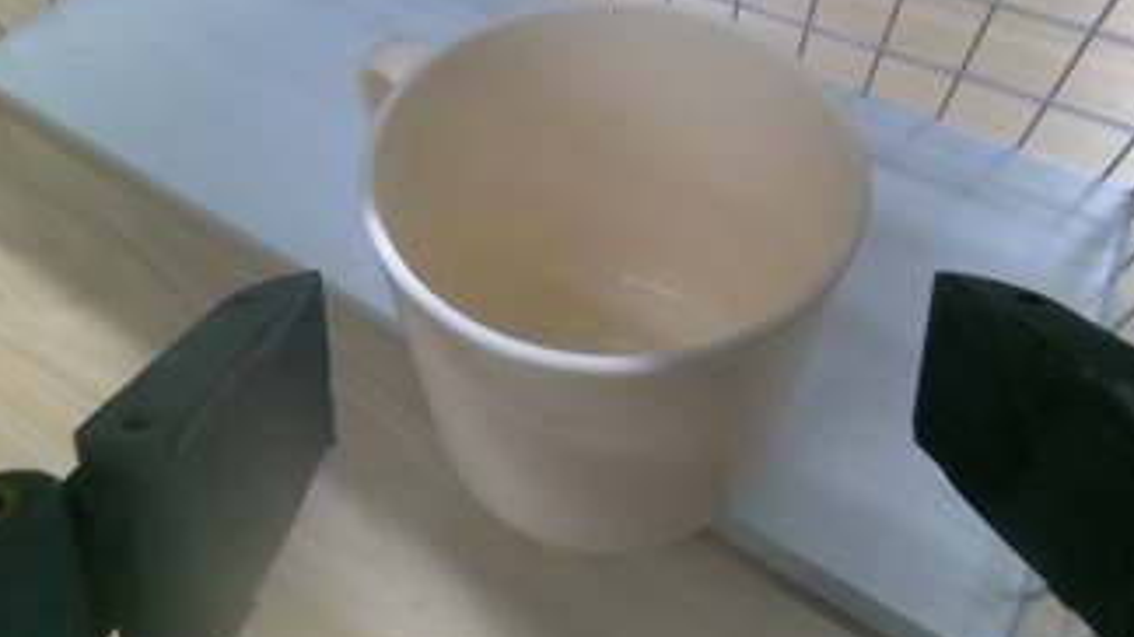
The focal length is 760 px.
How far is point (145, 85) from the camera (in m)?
0.282
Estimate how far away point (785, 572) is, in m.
0.182
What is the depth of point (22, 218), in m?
0.265
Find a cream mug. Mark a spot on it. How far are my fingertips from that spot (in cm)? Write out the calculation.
Where the fingertips would meet: pixel (615, 309), depth ≈ 11.2 cm
Cream mug: pixel (614, 162), depth ≈ 17.6 cm
Forward = object depth - fingertip depth = 17.6 - 11.2 = 6.4 cm
Right of the fingertips ≈ 0.5 cm
Down from the fingertips ≈ -3.0 cm
Distance = √(forward² + right² + down²) = √(6.4² + 0.5² + (-3.0)²) = 7.1 cm
